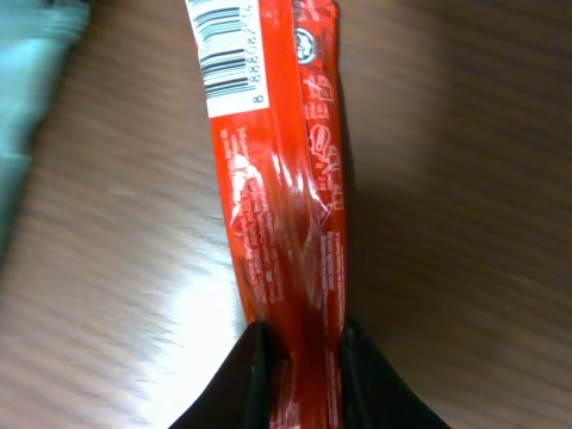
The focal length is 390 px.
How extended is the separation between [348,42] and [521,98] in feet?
0.132

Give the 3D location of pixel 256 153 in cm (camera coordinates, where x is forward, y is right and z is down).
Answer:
(8.5, -0.6, -1.4)

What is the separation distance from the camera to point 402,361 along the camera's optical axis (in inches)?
3.70

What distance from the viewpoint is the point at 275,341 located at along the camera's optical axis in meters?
0.087

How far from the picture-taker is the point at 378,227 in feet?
0.299

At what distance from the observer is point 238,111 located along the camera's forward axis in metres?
0.085

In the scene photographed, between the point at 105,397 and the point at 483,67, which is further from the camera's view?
the point at 105,397

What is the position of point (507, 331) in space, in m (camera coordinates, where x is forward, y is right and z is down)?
(0.090, 0.052, 0.028)

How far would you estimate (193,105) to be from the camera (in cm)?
9.4

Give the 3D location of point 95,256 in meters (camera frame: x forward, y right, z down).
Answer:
(0.103, -0.050, 0.011)

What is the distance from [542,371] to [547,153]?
5.1 cm

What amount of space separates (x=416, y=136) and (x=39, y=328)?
111 millimetres

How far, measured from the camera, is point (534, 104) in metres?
0.083

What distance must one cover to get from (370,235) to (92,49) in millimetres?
82

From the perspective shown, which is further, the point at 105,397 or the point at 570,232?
the point at 105,397

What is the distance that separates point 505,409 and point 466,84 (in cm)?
7.8

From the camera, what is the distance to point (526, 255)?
8.7 cm

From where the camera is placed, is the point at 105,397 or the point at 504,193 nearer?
the point at 504,193

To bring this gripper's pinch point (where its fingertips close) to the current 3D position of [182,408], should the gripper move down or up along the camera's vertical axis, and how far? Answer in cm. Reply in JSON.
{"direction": "down", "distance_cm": 1.7}

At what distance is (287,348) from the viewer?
86 millimetres

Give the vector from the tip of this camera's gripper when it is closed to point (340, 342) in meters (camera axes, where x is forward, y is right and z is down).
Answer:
(-0.008, 0.010, -0.006)

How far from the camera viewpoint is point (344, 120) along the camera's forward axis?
3.52 inches

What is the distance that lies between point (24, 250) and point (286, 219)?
0.074 m

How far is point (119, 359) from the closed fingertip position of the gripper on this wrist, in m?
0.048

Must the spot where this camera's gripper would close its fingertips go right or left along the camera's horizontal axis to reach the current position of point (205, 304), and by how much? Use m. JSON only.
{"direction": "left", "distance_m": 0.023}
